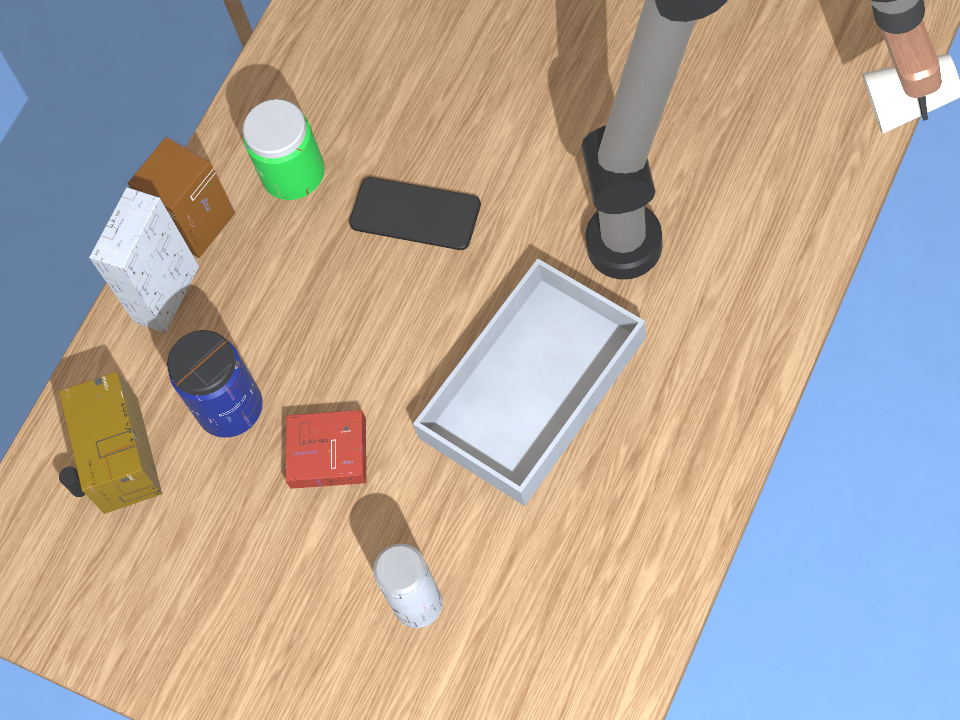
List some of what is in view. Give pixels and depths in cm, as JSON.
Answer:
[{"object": "jar", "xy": [214, 383], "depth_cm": 186.6}, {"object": "tray", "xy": [530, 381], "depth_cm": 196.9}]

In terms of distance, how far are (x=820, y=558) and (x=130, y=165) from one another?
139.6cm

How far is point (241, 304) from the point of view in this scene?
205.3cm

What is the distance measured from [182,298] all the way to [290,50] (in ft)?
1.157

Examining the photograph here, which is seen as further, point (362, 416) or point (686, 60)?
point (686, 60)

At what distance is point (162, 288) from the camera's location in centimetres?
200.4

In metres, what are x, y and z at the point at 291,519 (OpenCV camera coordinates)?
(-0.206, 0.174, 1.939)

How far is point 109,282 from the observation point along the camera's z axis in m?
1.958

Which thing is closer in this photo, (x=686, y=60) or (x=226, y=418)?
(x=226, y=418)

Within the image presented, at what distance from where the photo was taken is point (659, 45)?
5.334 feet

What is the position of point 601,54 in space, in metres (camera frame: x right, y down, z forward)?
(0.146, -0.368, 2.133)

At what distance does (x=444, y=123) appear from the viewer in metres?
2.120

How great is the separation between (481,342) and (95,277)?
4.358 ft

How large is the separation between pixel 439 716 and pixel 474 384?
371mm

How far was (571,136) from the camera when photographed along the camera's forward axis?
2.093 meters

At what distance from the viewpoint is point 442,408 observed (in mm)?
1959

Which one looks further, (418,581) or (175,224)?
(175,224)

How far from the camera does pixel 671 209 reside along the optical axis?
2.039 m
